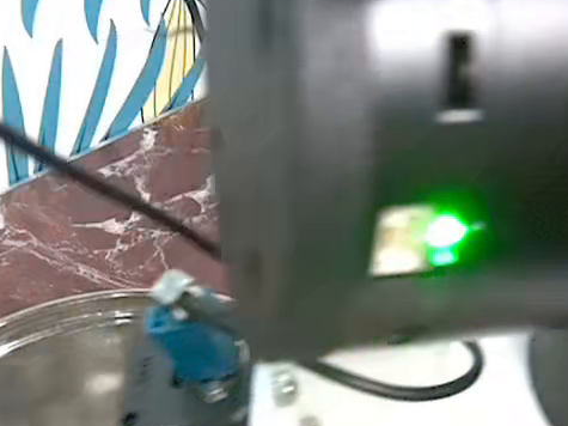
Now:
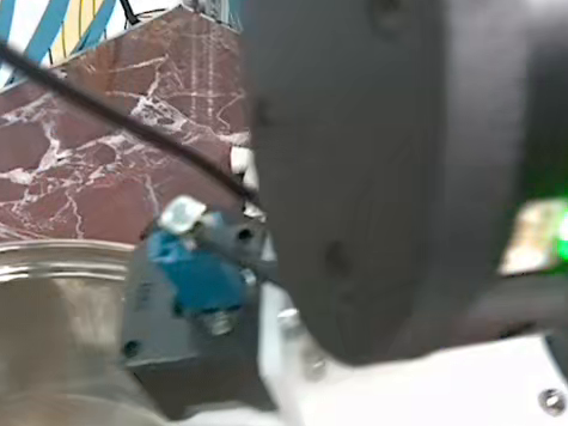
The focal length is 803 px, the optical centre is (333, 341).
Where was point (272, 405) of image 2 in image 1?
moved
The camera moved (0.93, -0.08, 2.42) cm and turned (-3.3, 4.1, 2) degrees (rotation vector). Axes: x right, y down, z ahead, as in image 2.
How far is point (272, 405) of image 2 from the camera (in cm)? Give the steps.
In image 1: it moved, so can't triangulate
Depth ~ 17.3 cm
